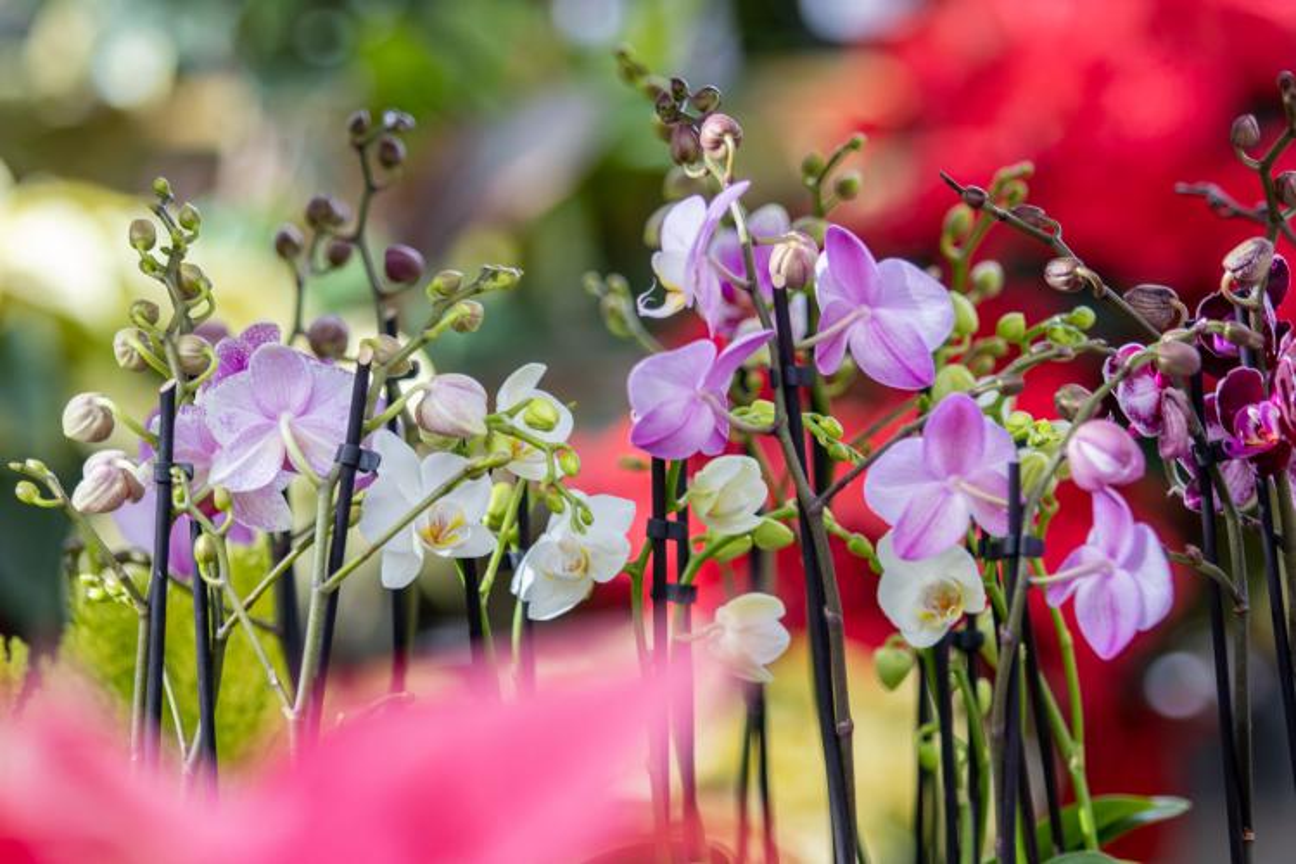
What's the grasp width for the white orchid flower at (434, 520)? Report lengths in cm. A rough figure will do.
Around 5 centimetres, I'd say.
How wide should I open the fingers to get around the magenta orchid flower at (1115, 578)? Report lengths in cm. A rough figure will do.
Roughly 6 centimetres.
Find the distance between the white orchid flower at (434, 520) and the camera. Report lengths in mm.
871 millimetres.
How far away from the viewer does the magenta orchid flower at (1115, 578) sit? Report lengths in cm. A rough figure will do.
Around 81 centimetres.
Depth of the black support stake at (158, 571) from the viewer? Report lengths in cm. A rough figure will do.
I'd estimate 82 centimetres.
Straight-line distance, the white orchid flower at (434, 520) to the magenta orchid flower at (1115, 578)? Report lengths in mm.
Roughly 267 millimetres.
